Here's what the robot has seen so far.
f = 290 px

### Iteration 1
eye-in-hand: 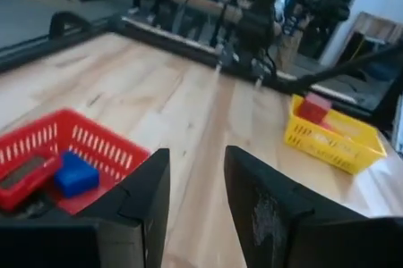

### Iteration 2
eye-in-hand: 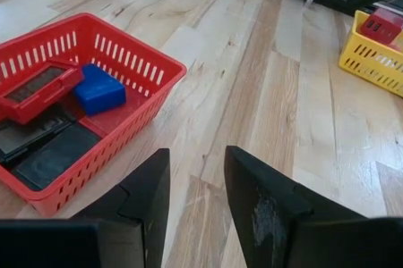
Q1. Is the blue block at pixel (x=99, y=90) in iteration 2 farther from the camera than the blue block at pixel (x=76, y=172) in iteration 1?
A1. No

